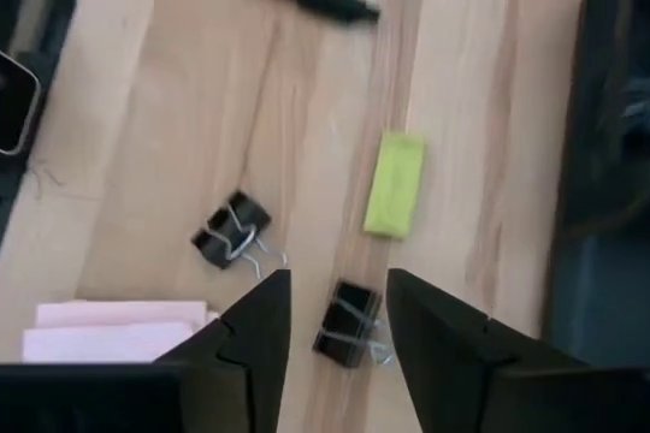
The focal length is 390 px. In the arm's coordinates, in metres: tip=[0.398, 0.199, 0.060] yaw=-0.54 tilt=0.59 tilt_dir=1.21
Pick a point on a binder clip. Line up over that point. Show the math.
Binder clip: at (343, 324)
Going straight down, the gripper lands at: (341, 291)
Gap right in the picture ~ 0.001 m
Gap up in the picture ~ -0.013 m
Picture right, in the arm's axes = (cos(yaw), sin(yaw)) = (cos(-0.54), sin(-0.54)) = (0.858, -0.514)
Picture up, in the arm's axes = (-sin(yaw), cos(yaw)) = (0.514, 0.858)
Move = gap right * picture right + gap up * picture up = 0.001 * (0.858, -0.514) + (-0.013) * (0.514, 0.858) = (-0.006, -0.012) m
Target = tip + move = (0.398, 0.199) + (-0.006, -0.012) = (0.392, 0.187) m
Distance to move = sqrt((-0.006)**2 + (-0.012)**2) = 0.013 m
Already lined up (within 0.02 m)? 0.013 < 0.02, so yes
